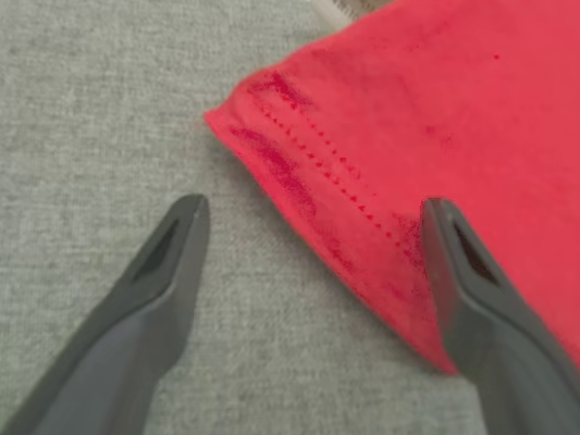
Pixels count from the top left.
**Need to know the nearer one: the spot at (311, 349) or the spot at (461, 76).
Options: the spot at (311, 349) | the spot at (461, 76)**
the spot at (311, 349)

**For this image, determine the depth of the spot at (378, 313).
Options: 0.061 m | 0.107 m**
0.107 m

**Does the spot at (350, 392) lie beyond 0.047 m of the camera?
Options: Yes | No**
Yes

**Give the depth of the spot at (258, 306) relative to the camera.
Options: 0.103 m | 0.073 m**
0.103 m

**Say how far the spot at (461, 76) is from the spot at (350, 392).
Options: 0.053 m | 0.080 m**
0.080 m

**At what distance from the camera does the spot at (406, 216) appear?
Options: 0.224 m | 0.113 m | 0.445 m**
0.113 m

**Compute the depth of the spot at (363, 112) in camera coordinates.
Options: 0.068 m | 0.022 m | 0.039 m | 0.120 m**
0.120 m

**distance the spot at (406, 216) and the spot at (311, 349)
Options: 0.034 m | 0.009 m | 0.067 m | 0.018 m**
0.034 m

